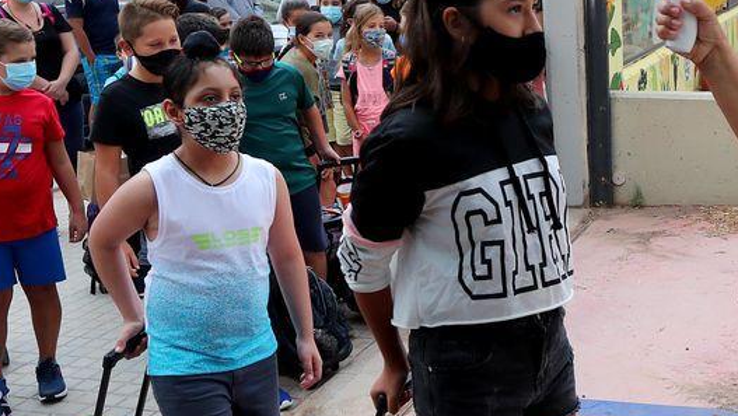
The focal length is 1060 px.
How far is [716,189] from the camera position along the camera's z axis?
724 cm

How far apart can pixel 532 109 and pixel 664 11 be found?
1.20 ft

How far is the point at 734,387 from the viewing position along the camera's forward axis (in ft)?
14.6

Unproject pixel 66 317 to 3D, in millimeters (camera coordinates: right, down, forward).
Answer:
(-1807, 668, 6763)

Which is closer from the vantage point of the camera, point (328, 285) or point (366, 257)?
point (366, 257)

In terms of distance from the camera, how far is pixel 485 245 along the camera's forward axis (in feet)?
7.31

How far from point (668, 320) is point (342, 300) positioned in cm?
181

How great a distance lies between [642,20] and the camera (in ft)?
27.3

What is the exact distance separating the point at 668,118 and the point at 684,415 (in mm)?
3476

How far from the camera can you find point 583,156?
7.45 m

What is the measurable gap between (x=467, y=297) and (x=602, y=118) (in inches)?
213

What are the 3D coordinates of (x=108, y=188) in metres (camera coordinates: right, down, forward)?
(-1.07, -0.08, 4.63)

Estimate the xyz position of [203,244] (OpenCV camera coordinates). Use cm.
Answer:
(-46, 11, 313)

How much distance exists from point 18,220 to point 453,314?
3327 millimetres

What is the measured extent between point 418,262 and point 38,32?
648cm

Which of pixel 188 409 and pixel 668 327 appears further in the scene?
pixel 668 327

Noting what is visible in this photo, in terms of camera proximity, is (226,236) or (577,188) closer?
(226,236)

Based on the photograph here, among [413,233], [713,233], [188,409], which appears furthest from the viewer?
[713,233]

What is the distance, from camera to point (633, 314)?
547cm

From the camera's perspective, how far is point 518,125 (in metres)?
2.32

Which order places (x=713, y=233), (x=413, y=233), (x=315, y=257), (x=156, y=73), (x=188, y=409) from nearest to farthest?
(x=413, y=233) → (x=188, y=409) → (x=156, y=73) → (x=315, y=257) → (x=713, y=233)

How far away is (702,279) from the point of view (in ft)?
19.3

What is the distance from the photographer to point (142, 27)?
4.67 metres
